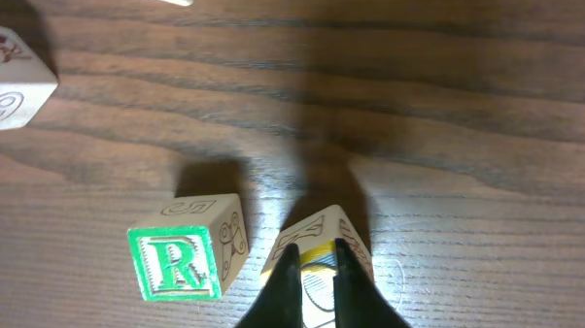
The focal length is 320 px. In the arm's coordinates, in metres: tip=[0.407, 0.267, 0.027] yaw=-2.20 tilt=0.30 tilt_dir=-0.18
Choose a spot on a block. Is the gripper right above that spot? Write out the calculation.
Block: pixel (189, 241)
Where the gripper would land: (307, 269)
Error right in the picture ≈ -0.039 m
Error up in the picture ≈ 0.005 m
Picture right, in the arm's axes = (cos(yaw), sin(yaw)) = (cos(-2.20), sin(-2.20)) = (-0.589, -0.808)
Picture up, in the arm's axes = (-sin(yaw), cos(yaw)) = (0.808, -0.589)
Move = error right × picture right + error up × picture up = -0.039 × (-0.589, -0.808) + 0.005 × (0.808, -0.589) = (0.027, 0.029) m
New position = tip + move = (0.407, 0.267) + (0.027, 0.029) = (0.434, 0.296) m
Distance to move = √(0.027² + 0.029²) = 0.040 m
Lined up (within 0.02 m)? 0.040 ≥ 0.02, so no
